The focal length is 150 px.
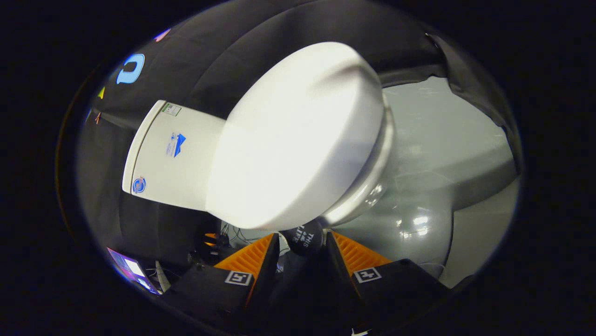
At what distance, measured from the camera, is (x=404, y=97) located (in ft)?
1.252

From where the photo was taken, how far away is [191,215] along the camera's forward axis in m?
1.000

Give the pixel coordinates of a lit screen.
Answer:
[132, 270]

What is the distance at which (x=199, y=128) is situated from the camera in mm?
389

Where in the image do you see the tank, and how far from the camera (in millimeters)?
[172, 154], 317 millimeters

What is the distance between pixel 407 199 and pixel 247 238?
95.0cm

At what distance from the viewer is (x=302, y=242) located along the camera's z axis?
0.137 metres

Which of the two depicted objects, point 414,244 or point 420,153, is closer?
point 414,244

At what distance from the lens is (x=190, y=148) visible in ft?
1.193

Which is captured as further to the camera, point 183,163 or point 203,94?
point 203,94

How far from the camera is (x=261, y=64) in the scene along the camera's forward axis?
0.428 metres

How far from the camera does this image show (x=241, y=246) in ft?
3.007

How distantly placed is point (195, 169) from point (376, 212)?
542mm

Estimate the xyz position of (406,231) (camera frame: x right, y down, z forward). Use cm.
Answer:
(27.1, 17.1, 30.6)

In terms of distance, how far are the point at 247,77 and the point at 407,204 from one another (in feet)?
2.547

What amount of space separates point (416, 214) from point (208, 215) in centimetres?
148.4

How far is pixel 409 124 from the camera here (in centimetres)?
36.5

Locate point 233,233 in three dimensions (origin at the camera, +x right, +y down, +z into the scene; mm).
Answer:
(-567, 553, 1065)

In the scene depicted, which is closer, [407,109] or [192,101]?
[407,109]

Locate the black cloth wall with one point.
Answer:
(260, 42)
